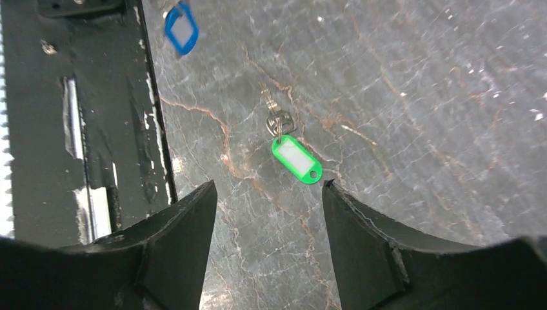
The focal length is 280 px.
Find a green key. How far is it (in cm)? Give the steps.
Position in the image: (293, 155)
Edge pixels: (275, 138), (318, 179)
Size in the image = sqrt((318 - 275)**2 + (179 - 138)**2) = 59 px
Real size ~ 4.9 cm
Distance = focal length * real size / size in the image = 280 * 4.9 / 59 = 23.3 cm
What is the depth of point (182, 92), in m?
0.24
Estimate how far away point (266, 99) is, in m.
0.24
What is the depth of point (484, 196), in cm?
23.4
